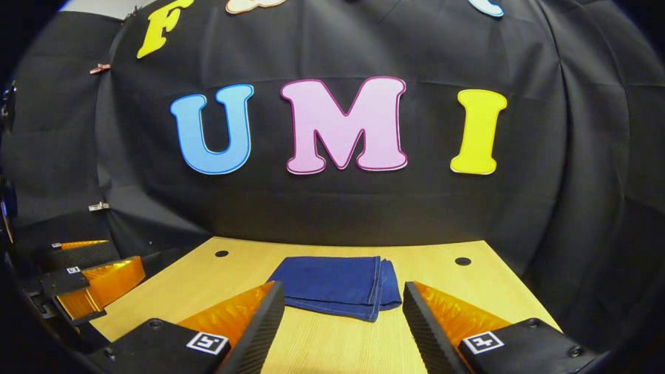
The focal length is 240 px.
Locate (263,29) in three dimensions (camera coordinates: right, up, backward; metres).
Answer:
(-0.218, 0.560, -0.564)

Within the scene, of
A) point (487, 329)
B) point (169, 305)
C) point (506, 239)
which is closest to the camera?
point (487, 329)

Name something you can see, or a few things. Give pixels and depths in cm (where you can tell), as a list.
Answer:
- folded jeans [331, 286]: 57.9 cm
- table [331, 372]

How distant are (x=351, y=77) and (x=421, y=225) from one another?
22.23 inches

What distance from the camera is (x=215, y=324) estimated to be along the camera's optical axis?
8.7 centimetres

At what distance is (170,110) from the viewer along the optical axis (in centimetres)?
64.6

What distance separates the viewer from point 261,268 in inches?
27.35

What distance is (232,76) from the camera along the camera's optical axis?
61.5cm

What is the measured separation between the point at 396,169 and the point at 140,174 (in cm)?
98.2

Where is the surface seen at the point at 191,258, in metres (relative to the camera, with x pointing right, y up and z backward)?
(-0.516, -0.297, -0.719)

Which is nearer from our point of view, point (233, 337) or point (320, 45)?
point (233, 337)

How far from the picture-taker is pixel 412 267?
2.204 feet

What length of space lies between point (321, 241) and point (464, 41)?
0.89m

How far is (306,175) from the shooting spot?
0.70m

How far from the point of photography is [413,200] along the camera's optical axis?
0.70 meters

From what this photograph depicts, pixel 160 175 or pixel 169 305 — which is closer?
pixel 169 305

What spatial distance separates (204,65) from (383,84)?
0.58 meters

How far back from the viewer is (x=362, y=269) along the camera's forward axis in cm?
66.6
